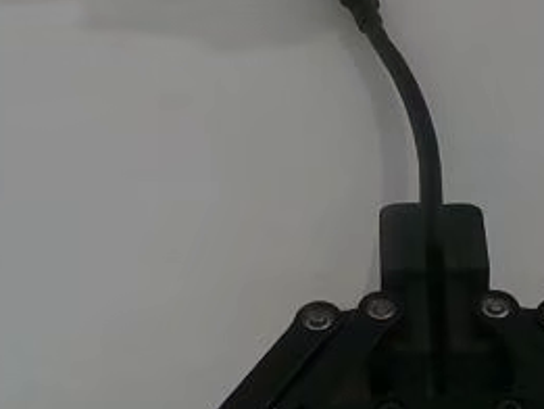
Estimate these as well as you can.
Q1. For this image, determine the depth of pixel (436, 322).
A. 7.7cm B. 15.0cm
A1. B. 15.0cm

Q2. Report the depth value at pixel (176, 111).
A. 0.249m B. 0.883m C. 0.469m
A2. A. 0.249m

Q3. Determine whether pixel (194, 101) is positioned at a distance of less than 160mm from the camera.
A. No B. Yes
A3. A. No

